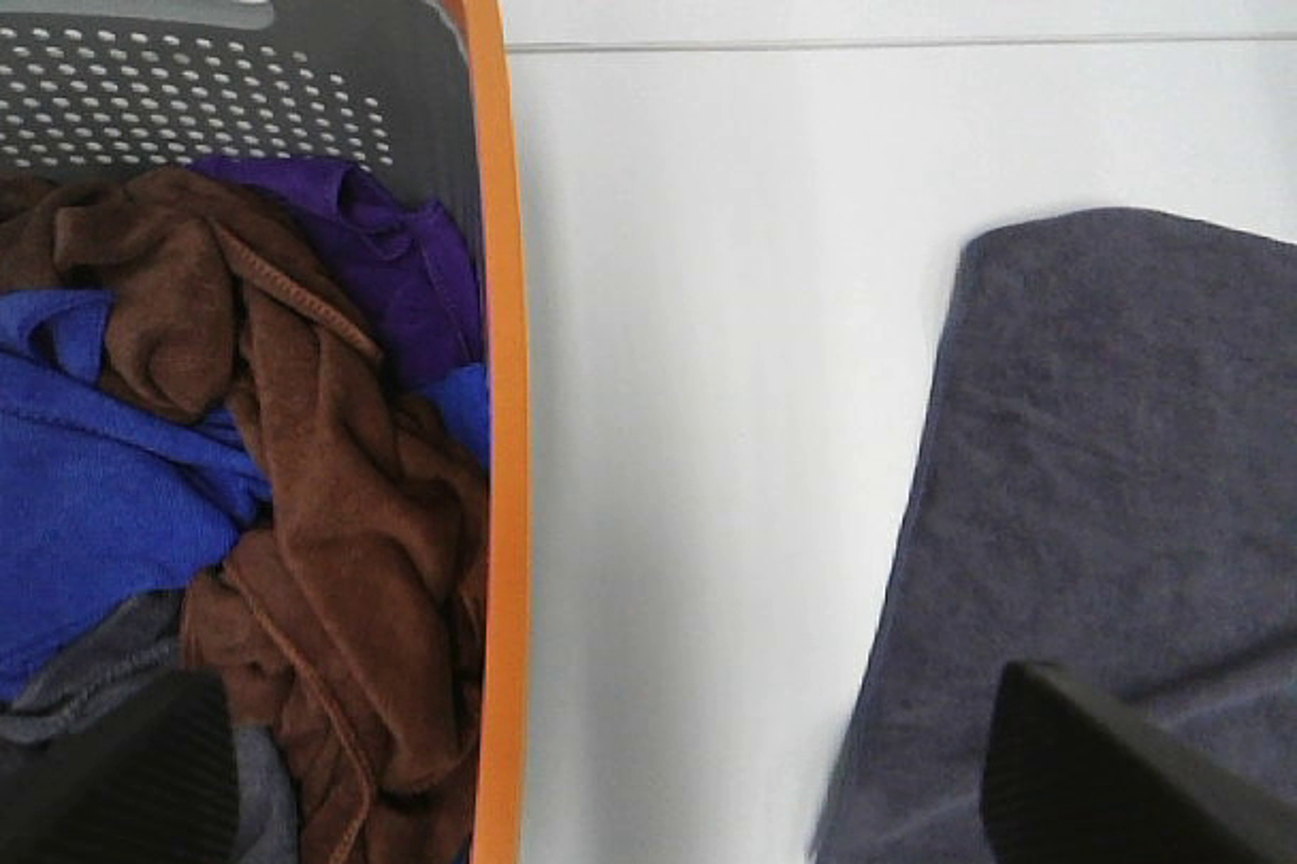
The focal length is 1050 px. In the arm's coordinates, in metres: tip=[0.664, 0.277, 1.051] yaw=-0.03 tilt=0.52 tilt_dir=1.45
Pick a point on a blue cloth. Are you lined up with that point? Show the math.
Blue cloth: pixel (82, 502)
Going straight down, the gripper lands at: (550, 661)
Offset right in the image ≈ -0.163 m
Offset up in the image ≈ 0.053 m
Image right, in the arm's axes = (cos(yaw), sin(yaw)) = (cos(-0.03), sin(-0.03)) = (1.000, -0.030)
Image up, in the arm's axes = (-sin(yaw), cos(yaw)) = (0.030, 1.000)
Move = offset right × image right + offset up × image up = -0.163 × (1.000, -0.030) + 0.053 × (0.030, 1.000) = (-0.161, 0.058) m
Goal = tip + move = (0.664, 0.277) + (-0.161, 0.058) = (0.503, 0.335) m
Length of the move = √((-0.161)² + 0.058²) = 0.171 m
Lined up (within 0.02 m)? 0.171 ≥ 0.02, so no
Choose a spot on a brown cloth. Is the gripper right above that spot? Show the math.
Brown cloth: pixel (342, 617)
Going straight down, the gripper lands at: (550, 661)
Offset right in the image ≈ -0.072 m
Offset up in the image ≈ 0.016 m
Image right, in the arm's axes = (cos(yaw), sin(yaw)) = (cos(-0.03), sin(-0.03)) = (1.000, -0.030)
Image up, in the arm's axes = (-sin(yaw), cos(yaw)) = (0.030, 1.000)
Move = offset right × image right + offset up × image up = -0.072 × (1.000, -0.030) + 0.016 × (0.030, 1.000) = (-0.072, 0.018) m
Goal = tip + move = (0.664, 0.277) + (-0.072, 0.018) = (0.592, 0.295) m
Length of the move = √((-0.072)² + 0.018²) = 0.074 m
Lined up (within 0.02 m)? 0.074 ≥ 0.02, so no
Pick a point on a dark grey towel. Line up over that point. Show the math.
Dark grey towel: pixel (1099, 523)
Going straight down, the gripper lands at: (550, 661)
Offset right in the image ≈ 0.240 m
Offset up in the image ≈ 0.064 m
Image right, in the arm's axes = (cos(yaw), sin(yaw)) = (cos(-0.03), sin(-0.03)) = (1.000, -0.030)
Image up, in the arm's axes = (-sin(yaw), cos(yaw)) = (0.030, 1.000)
Move = offset right × image right + offset up × image up = 0.240 × (1.000, -0.030) + 0.064 × (0.030, 1.000) = (0.242, 0.057) m
Goal = tip + move = (0.664, 0.277) + (0.242, 0.057) = (0.906, 0.334) m
Length of the move = √(0.242² + 0.057²) = 0.249 m
Lined up before the move (within 0.02 m)? 0.249 ≥ 0.02, so no
